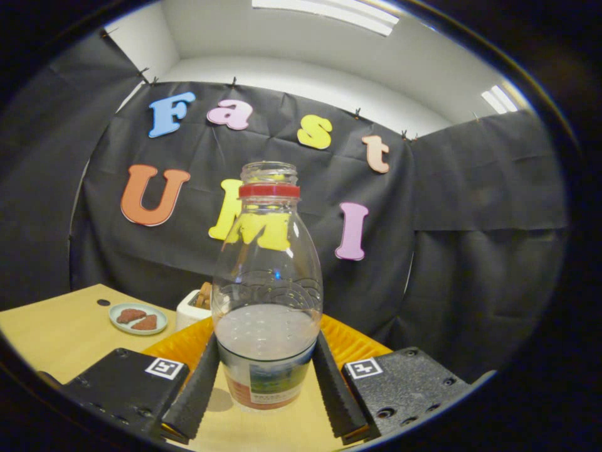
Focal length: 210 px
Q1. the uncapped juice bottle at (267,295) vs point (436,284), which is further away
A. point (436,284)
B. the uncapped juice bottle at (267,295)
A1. A

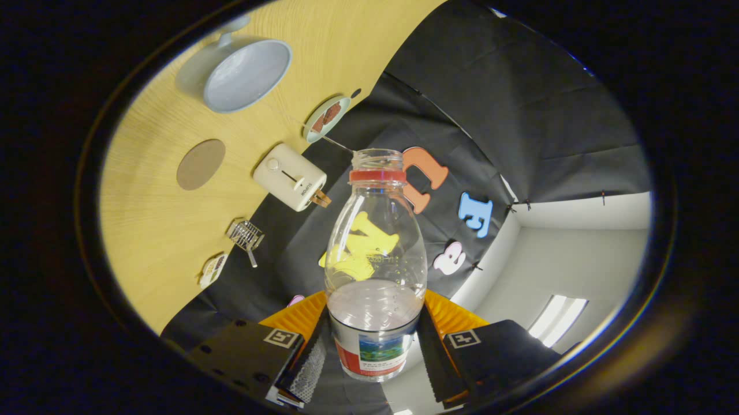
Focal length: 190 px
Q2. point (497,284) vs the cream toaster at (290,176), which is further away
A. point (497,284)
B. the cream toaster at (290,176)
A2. A

